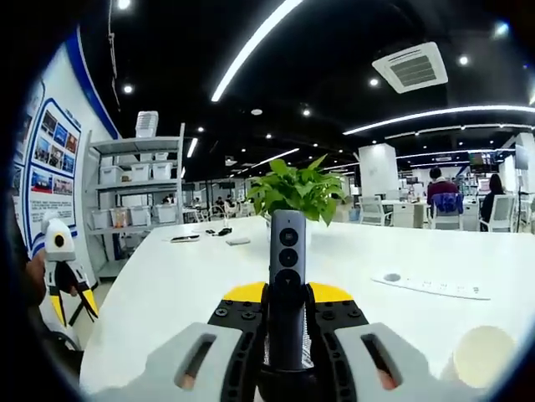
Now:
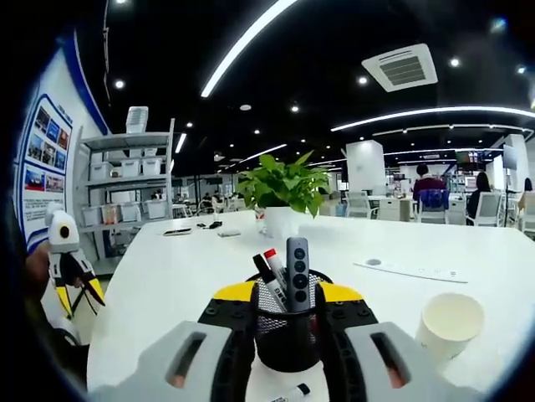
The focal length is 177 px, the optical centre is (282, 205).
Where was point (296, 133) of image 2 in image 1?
[308, 137]
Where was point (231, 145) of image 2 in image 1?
[243, 150]
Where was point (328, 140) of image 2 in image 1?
[341, 144]
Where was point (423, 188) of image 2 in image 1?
[437, 192]
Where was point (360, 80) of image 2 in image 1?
[371, 82]
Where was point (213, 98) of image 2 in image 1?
[223, 102]
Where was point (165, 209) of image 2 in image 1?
[176, 214]
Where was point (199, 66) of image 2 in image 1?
[208, 70]
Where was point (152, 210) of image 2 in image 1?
[162, 214]
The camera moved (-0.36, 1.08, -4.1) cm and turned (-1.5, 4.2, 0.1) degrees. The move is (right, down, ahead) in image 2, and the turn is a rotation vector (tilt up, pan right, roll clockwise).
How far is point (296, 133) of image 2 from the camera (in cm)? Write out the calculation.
Same point in image 1: (308, 137)
Lens distortion: small
With the camera's turn undone = (308, 137) rotated by (1.5, -4.2, -0.1) degrees = (295, 132)
Parallax in x = 295 - 296 = -1 px, too small to triangulate
Estimated depth ≈ 475.6 cm
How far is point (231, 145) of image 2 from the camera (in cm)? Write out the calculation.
Same point in image 1: (243, 150)
Lens distortion: small
With the camera's turn undone = (243, 150) rotated by (1.5, -4.2, -0.1) degrees = (229, 144)
Parallax in x = 229 - 231 = -2 px, too small to triangulate
Estimated depth ≈ 517.1 cm
